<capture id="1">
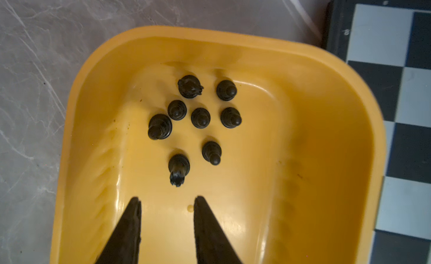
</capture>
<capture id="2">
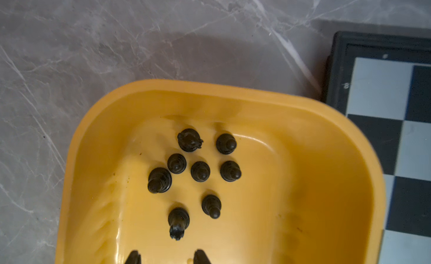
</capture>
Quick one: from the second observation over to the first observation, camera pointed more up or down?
down

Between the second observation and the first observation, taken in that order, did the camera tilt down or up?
down

